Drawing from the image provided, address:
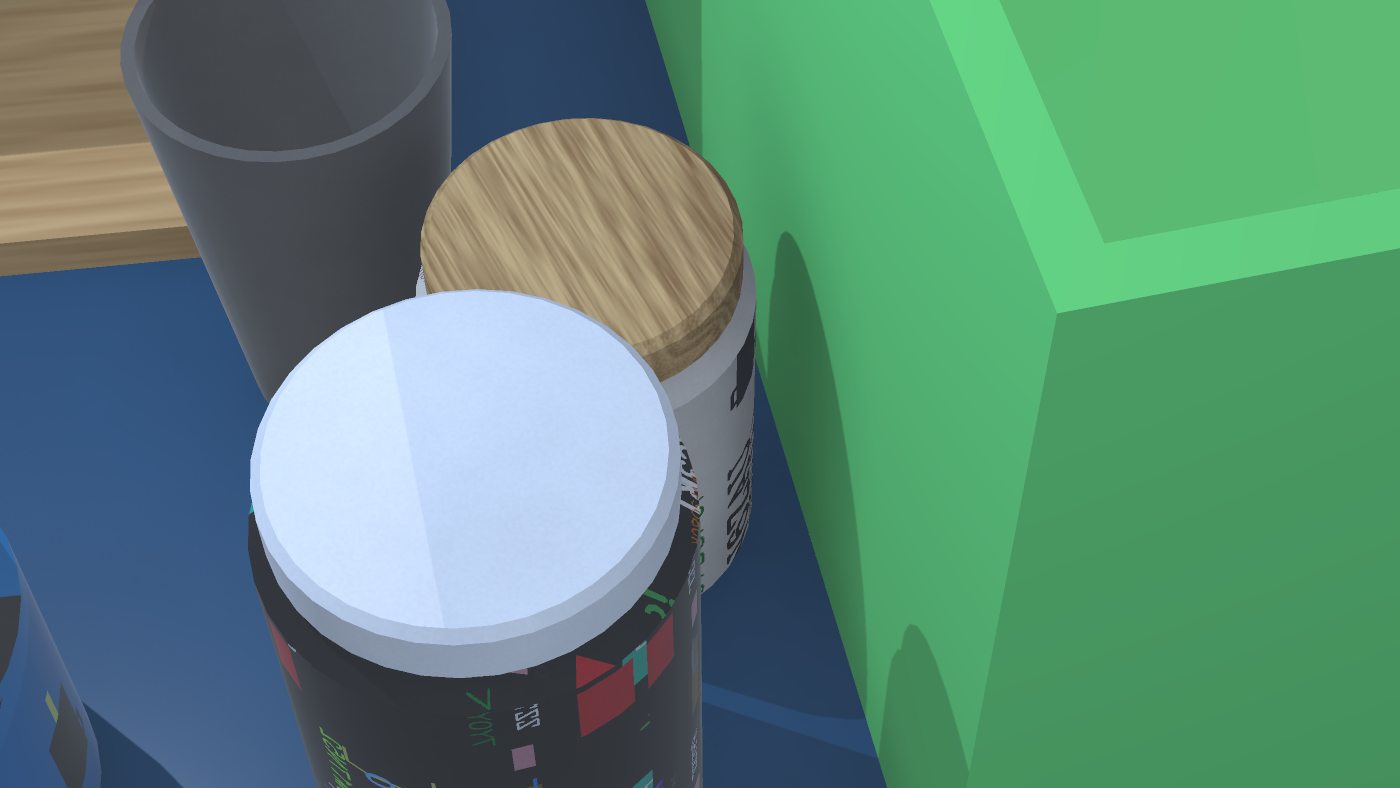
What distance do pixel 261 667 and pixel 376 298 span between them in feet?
0.294

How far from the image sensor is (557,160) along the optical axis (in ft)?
1.618

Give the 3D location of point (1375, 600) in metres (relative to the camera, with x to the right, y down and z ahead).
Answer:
(0.120, 0.037, 0.417)

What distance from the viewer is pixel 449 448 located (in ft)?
1.330

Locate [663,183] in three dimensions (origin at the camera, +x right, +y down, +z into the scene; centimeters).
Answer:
(-0.8, -4.4, 48.9)

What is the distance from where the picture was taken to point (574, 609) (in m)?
0.388

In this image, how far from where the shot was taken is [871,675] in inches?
20.34

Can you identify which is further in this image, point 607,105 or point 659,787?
point 607,105

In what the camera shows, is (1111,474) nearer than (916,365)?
Yes

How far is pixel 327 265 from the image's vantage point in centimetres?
51.7

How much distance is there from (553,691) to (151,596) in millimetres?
187

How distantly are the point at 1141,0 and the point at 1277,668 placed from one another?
28.4cm

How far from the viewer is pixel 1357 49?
65.2 centimetres

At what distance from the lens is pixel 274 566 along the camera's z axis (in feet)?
1.308

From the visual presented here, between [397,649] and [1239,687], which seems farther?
[1239,687]

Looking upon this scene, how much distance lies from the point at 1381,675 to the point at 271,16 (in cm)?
28.3

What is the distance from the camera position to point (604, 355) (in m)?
0.417
